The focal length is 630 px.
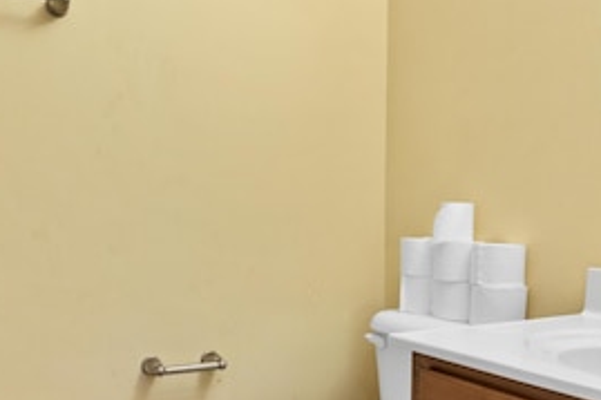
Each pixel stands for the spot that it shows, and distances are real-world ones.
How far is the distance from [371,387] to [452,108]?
880mm

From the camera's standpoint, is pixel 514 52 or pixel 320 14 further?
pixel 320 14

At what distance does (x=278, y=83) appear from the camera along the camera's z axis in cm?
181

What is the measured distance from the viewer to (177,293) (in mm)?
1642

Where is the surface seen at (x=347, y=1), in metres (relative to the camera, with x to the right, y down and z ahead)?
(0.14, -0.60, 1.94)

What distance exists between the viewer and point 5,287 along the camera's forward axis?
143 centimetres

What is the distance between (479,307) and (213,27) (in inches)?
38.9

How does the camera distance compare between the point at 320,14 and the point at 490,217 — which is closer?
the point at 490,217

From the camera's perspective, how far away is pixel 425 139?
1.83m

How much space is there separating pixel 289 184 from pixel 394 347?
0.56 metres

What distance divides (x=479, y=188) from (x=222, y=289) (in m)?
0.73

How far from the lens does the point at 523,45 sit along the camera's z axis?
1.52 meters

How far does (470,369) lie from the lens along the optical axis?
38.6 inches

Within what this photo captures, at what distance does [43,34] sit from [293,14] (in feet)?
2.29

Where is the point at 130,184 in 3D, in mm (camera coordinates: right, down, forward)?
(-425, -37, 1578)

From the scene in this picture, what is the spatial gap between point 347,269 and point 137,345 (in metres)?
0.67

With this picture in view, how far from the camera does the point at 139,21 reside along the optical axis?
1.60 meters

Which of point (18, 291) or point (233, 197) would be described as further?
point (233, 197)

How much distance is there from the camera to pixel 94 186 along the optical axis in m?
1.53

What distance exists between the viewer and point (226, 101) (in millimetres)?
1723

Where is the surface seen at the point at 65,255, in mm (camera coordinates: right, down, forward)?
(-559, 135, 1497)
